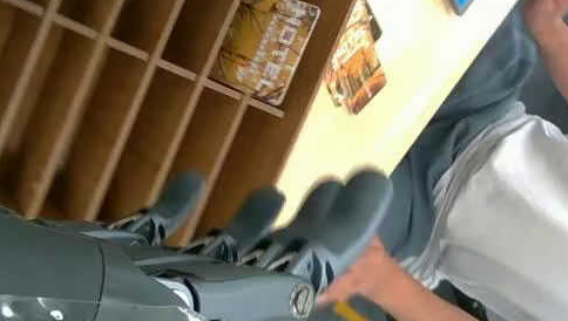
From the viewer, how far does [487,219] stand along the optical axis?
0.936m

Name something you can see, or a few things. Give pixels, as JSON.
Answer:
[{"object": "yellow-brown card", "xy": [275, 43]}]

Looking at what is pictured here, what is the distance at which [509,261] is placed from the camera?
2.968 ft

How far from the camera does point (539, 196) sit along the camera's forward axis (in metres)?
0.887

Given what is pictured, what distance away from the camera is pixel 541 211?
876 millimetres

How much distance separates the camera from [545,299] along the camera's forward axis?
866 mm

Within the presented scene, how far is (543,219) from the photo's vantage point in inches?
34.30
